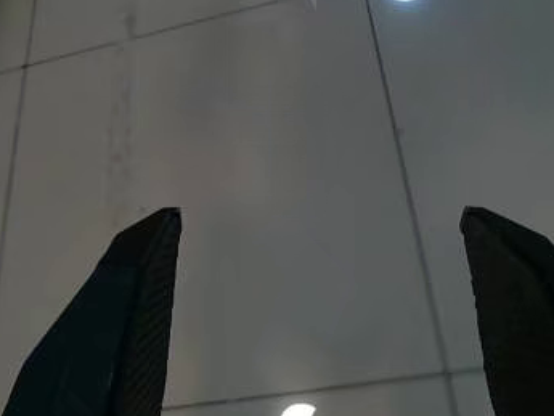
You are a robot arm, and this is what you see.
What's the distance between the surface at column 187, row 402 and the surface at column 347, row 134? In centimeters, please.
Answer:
As the crow flies, the surface at column 187, row 402 to the surface at column 347, row 134 is 35.6 cm.
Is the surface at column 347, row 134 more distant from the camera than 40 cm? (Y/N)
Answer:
Y.
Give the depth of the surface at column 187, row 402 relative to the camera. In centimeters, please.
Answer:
The surface at column 187, row 402 appears at a camera distance of 71.6 cm.
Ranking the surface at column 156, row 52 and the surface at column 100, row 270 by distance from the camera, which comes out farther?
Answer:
Of the surface at column 156, row 52 and the surface at column 100, row 270, the more remote from the camera is the surface at column 156, row 52.
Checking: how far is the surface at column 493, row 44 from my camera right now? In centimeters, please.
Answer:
Along the camera's viewing axis, the surface at column 493, row 44 is 80.2 cm out.
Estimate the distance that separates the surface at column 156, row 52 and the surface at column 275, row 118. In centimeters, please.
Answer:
The segment joining the surface at column 156, row 52 and the surface at column 275, row 118 has a length of 23.8 cm.
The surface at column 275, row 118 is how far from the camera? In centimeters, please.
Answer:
Seen from the camera, the surface at column 275, row 118 lies at a depth of 83.9 cm.
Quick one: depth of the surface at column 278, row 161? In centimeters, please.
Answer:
Seen from the camera, the surface at column 278, row 161 lies at a depth of 81.1 cm.
